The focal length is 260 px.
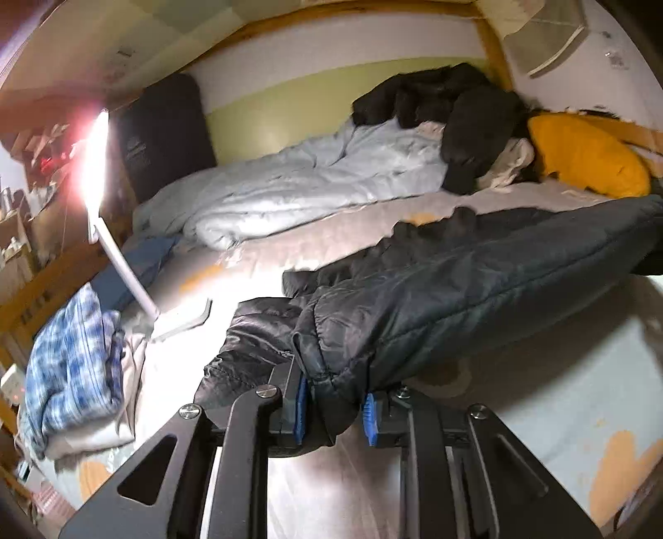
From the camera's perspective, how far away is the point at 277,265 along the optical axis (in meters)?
0.552

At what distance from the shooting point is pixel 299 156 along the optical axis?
948mm

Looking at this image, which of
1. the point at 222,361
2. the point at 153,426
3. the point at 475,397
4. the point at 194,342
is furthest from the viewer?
the point at 194,342

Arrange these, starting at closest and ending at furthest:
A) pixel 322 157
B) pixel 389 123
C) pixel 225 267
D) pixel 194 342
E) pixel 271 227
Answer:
pixel 194 342
pixel 225 267
pixel 271 227
pixel 389 123
pixel 322 157

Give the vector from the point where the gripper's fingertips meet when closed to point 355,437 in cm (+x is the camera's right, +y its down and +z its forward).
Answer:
(2.2, 9.9, 5.1)

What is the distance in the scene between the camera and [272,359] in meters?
0.137

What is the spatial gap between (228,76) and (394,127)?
78.2 centimetres

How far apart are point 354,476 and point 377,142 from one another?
95.6 cm

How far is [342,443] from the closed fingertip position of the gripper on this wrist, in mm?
115

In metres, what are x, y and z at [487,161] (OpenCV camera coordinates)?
(0.459, -0.335, 0.582)

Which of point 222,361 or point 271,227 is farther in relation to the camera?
point 271,227

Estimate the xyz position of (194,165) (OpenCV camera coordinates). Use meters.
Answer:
(-0.614, -0.506, 0.962)

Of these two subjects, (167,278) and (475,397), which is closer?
(475,397)

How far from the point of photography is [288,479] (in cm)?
15.8

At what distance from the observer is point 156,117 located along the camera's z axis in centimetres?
79.8

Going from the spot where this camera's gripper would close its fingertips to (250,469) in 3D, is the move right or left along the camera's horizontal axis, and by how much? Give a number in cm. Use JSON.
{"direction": "left", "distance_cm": 1.9}

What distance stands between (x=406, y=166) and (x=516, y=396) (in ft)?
2.474

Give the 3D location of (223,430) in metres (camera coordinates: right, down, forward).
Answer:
(-0.033, 0.049, 0.065)

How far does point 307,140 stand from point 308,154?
0.257 feet

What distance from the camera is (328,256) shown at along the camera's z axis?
1.715 ft

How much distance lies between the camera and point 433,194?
670mm

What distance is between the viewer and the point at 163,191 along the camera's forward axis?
85.0cm

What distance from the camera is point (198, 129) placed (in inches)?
35.13

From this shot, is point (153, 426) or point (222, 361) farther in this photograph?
point (153, 426)

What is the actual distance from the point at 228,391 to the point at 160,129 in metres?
1.254

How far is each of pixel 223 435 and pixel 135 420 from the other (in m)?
0.304

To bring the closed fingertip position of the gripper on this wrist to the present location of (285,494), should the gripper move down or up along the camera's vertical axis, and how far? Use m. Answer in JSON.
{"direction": "down", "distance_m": 0.137}
